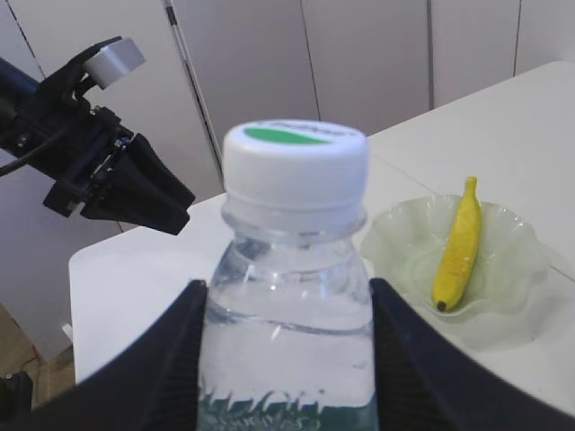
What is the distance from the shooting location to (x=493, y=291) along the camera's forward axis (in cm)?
55.7

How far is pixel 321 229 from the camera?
98 mm

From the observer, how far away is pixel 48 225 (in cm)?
140.2

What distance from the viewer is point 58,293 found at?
5.011ft

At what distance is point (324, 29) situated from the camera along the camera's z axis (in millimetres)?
1574

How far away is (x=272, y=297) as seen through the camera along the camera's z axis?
0.10m

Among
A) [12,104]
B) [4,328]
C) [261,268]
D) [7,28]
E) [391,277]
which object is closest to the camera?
[261,268]

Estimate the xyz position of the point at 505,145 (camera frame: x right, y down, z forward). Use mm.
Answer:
(407, -99, 838)

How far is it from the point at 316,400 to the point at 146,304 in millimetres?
626

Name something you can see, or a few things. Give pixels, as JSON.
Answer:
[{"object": "water bottle", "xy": [292, 233]}]

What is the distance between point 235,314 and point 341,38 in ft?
5.32

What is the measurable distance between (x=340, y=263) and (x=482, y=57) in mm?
1556

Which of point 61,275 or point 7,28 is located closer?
point 7,28

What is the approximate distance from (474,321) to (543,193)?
29.2cm

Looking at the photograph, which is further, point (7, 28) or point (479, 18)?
point (479, 18)

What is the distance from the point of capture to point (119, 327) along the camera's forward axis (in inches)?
25.44

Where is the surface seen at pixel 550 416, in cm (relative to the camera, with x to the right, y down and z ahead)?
(3.6, 3.0, 6.1)

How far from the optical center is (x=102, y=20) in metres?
1.31
